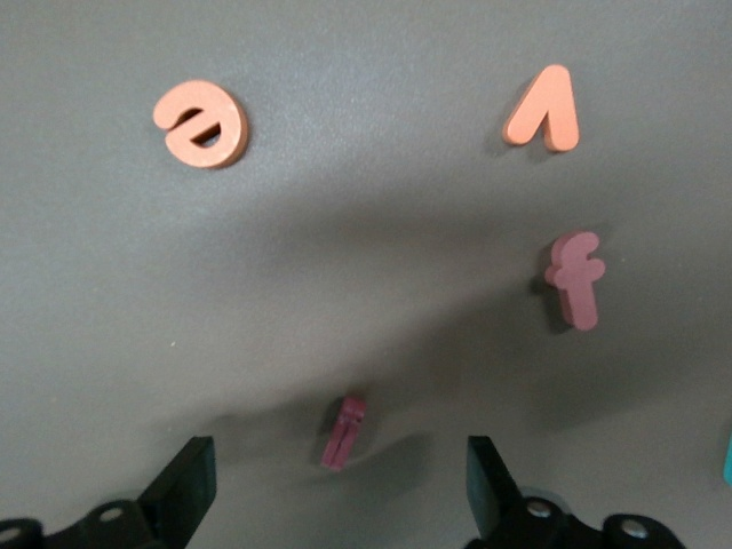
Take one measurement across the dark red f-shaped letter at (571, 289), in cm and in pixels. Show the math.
Real size ≈ 3.1 cm
Opposite edges: (567, 322), (580, 232)
Apparent size = √((580 − 567)² + (322 − 232)²) = 91 px
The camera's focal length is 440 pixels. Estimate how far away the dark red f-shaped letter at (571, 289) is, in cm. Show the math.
Distance = focal length × real size ÷ apparent size = 440 × 3.1 ÷ 91 = 15.0 cm
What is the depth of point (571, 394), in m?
0.16
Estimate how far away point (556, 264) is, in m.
0.15
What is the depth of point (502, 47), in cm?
13.7
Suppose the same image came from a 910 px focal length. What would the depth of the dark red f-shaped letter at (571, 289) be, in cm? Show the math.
Distance = focal length × real size ÷ apparent size = 910 × 3.1 ÷ 91 = 31.0 cm
